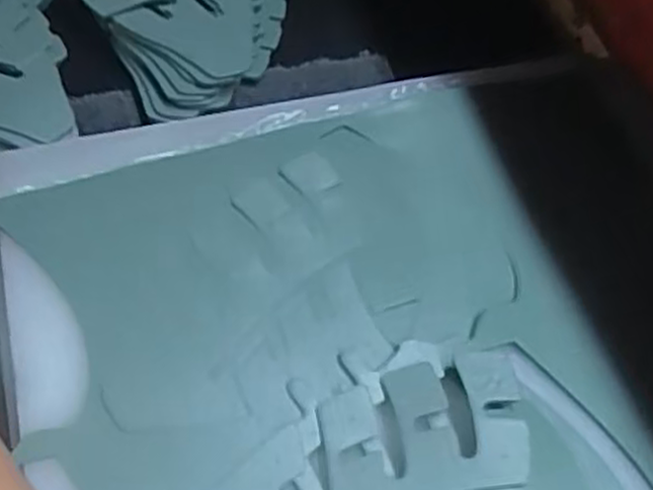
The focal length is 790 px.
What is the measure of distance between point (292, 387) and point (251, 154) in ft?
0.397

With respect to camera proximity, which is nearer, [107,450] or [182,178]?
[107,450]

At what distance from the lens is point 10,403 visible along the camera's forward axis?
319 mm

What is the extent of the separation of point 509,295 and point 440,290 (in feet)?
0.098

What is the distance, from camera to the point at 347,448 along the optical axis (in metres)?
0.317

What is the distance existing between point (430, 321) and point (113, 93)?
0.735ft

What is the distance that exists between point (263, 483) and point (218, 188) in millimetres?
141

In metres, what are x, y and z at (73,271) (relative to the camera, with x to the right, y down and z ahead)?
(-0.115, 0.012, 0.347)

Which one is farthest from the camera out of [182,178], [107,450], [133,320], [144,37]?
[144,37]

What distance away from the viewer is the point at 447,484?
1.003 ft

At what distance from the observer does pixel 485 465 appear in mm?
309

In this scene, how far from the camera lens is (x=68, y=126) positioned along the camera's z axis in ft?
1.353

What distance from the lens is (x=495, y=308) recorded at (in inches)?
14.35

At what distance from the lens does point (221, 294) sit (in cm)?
35.3

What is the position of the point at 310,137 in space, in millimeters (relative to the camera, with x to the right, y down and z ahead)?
(-9, -54, 398)

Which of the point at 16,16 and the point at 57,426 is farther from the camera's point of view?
the point at 16,16

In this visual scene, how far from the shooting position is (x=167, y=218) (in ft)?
1.209

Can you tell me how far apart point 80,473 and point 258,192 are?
152 mm

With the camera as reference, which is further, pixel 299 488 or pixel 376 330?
pixel 376 330

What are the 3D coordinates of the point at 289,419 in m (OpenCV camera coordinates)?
(-0.016, 0.071, 0.322)

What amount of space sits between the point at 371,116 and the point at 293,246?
0.283ft

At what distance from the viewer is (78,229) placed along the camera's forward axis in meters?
0.359

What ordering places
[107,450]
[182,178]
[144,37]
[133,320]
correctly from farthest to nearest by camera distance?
[144,37], [182,178], [133,320], [107,450]
